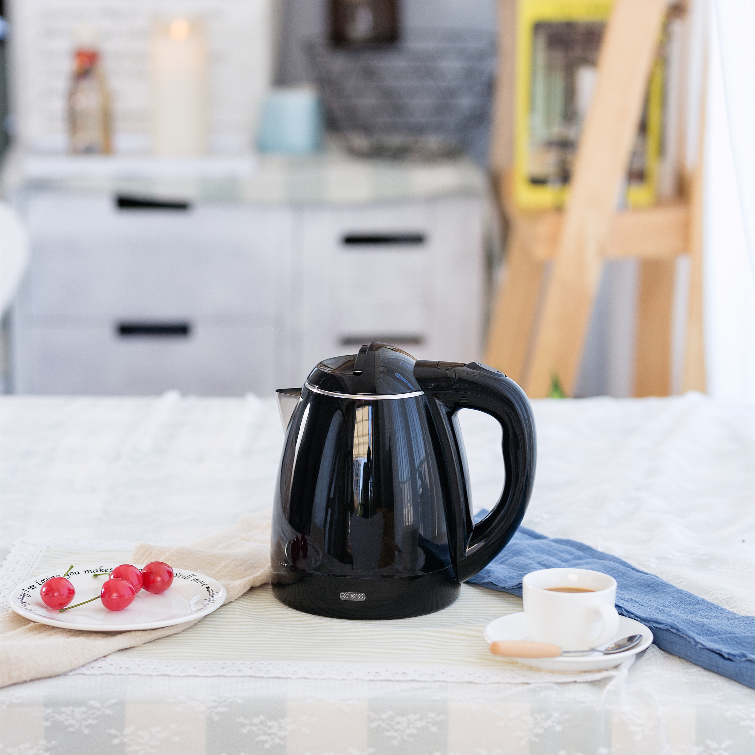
The metal spoon — how long is it in mm? Answer in JSON.
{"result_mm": 110}

Let's figure out how wide the black electric kettle is. In mm, please. Answer in JSON.
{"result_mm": 200}

Find the real distance, not the image one, between the black electric kettle @ column 390, row 483 and the white ceramic plate @ column 137, row 614. In mm, please. Answer in JSON.
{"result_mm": 220}

The white ceramic plate @ column 137, row 614 — how long is it in mm? Answer in JSON.
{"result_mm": 167}

